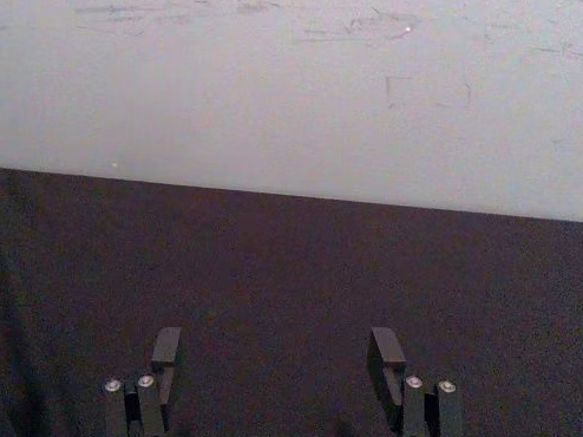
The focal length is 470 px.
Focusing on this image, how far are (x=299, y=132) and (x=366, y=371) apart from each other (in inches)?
8.35

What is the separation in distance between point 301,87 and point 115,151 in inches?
7.61

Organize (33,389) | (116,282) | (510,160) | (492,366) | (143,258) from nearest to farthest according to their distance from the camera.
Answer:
1. (33,389)
2. (492,366)
3. (116,282)
4. (143,258)
5. (510,160)

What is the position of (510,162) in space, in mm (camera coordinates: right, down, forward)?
(184, -48, 404)

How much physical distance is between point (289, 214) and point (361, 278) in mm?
94

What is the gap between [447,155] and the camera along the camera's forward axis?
40.6 cm

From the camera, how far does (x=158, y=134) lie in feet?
1.387

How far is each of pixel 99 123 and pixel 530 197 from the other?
39.6 cm

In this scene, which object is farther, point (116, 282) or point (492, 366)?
point (116, 282)

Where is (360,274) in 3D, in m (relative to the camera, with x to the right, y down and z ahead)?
(0.050, 0.040, 0.345)

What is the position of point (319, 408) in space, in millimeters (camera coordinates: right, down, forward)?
(14, 101, 256)

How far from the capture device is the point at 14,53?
39.2 cm

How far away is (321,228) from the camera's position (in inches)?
15.28

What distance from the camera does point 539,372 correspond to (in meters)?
0.285

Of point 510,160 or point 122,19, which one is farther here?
point 510,160

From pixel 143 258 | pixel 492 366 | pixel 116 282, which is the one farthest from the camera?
pixel 143 258

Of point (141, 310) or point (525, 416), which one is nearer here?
point (525, 416)

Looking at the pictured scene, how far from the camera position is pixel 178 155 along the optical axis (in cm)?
43.3

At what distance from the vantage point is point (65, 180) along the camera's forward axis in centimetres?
43.7

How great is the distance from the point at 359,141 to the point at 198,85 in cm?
14.7

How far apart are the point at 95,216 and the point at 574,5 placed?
400mm

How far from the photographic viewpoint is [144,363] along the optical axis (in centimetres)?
27.2

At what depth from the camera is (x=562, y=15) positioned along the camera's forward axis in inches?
13.26
